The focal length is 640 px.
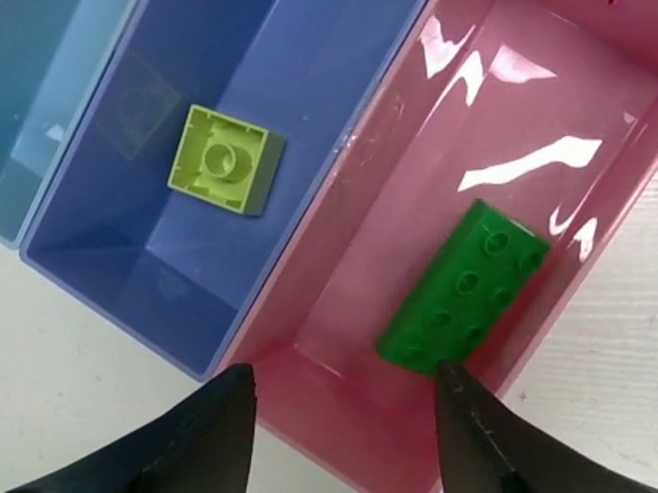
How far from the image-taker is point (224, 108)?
0.849 ft

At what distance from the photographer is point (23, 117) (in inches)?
11.00

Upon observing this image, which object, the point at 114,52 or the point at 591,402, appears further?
the point at 591,402

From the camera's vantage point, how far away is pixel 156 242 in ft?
0.881

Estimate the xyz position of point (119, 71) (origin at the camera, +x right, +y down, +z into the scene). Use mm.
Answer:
(-63, -52, 197)

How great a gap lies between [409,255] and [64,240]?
0.122 m

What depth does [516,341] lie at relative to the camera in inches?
7.25

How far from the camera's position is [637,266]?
0.736ft

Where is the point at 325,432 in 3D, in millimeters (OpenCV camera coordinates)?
(-1, 60, 200)

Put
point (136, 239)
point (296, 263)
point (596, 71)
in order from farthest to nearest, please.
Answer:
point (136, 239) > point (596, 71) > point (296, 263)

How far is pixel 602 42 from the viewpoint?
220 mm

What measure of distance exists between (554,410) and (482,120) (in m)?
0.113

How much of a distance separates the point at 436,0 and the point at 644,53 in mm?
86

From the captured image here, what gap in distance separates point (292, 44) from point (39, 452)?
21.5 cm

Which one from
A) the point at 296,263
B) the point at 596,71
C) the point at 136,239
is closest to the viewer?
the point at 296,263

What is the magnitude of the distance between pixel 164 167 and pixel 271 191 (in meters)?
0.042

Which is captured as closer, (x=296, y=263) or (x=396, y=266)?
(x=296, y=263)

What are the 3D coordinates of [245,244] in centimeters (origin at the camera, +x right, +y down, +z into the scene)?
(-3.3, -0.1, 25.9)

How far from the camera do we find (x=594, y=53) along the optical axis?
22.3 centimetres

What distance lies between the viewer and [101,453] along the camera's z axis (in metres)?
0.092

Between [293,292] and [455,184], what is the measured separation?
2.95 inches

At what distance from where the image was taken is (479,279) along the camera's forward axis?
0.208 metres
